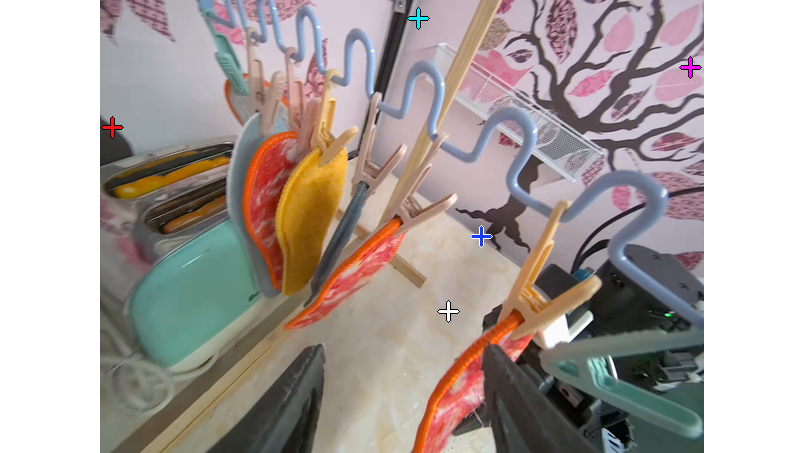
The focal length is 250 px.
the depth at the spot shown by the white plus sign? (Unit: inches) The spot shown by the white plus sign sits about 21.6 inches away.
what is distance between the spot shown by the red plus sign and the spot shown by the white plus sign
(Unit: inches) 23.6 inches
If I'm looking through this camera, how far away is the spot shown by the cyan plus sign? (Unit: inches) Roughly 25.8 inches.
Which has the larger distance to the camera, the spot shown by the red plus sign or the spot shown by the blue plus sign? That's the spot shown by the blue plus sign.
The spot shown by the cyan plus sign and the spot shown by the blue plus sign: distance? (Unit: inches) Roughly 24.7 inches.
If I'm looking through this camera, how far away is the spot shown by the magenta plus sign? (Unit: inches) It's 18.5 inches away.
